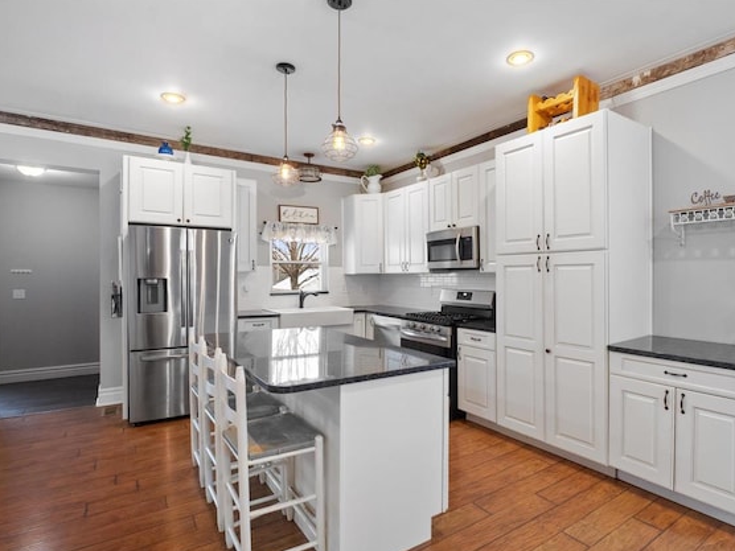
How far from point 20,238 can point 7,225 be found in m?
0.21

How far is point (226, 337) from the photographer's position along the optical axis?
293cm

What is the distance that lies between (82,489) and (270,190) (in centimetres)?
347

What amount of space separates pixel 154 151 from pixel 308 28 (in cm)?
276

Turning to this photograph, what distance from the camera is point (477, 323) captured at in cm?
379

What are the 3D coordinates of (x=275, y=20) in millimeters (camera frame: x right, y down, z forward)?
(-513, -1438, 2492)

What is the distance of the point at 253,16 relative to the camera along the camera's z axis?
246 cm

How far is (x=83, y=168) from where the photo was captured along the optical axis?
4.32m

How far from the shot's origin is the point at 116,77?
3235 mm

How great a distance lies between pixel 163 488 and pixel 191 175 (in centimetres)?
270

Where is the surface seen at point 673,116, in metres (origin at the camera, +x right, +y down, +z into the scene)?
(2.04, -1.05, 2.81)

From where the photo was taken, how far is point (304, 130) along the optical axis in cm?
432

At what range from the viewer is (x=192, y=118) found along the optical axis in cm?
404

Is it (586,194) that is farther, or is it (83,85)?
(83,85)

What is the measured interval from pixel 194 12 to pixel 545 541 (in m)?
3.30

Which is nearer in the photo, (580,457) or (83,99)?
(580,457)

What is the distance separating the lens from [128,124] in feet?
14.0

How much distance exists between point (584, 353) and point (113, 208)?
4.42 meters

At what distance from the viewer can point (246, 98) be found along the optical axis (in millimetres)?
3589

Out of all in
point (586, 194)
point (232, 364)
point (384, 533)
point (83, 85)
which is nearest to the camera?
point (384, 533)

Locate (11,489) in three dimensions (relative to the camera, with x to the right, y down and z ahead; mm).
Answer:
(-2184, 1318, 2797)

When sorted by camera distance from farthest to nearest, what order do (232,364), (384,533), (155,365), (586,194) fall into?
(155,365) → (586,194) → (232,364) → (384,533)

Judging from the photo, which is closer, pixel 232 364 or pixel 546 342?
pixel 232 364
